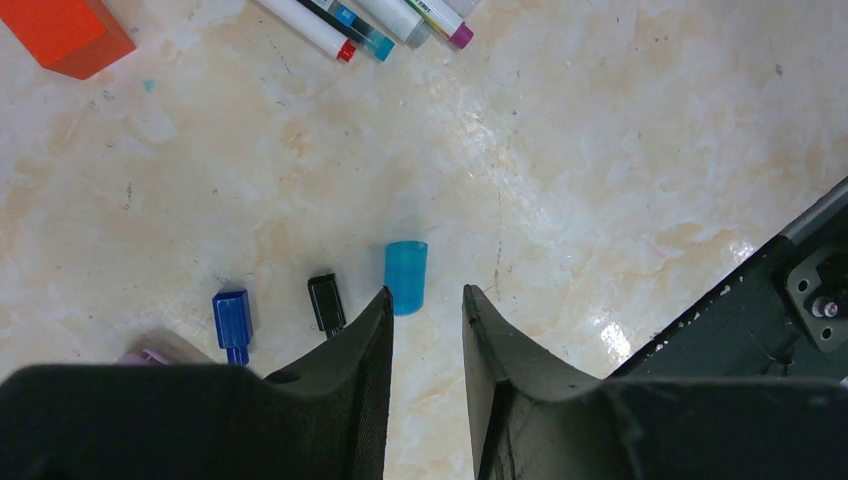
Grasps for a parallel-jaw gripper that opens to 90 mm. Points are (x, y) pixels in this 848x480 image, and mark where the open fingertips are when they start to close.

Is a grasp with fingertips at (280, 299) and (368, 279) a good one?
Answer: Yes

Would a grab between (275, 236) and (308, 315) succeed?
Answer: No

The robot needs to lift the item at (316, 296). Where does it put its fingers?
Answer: [[289, 306], [363, 288]]

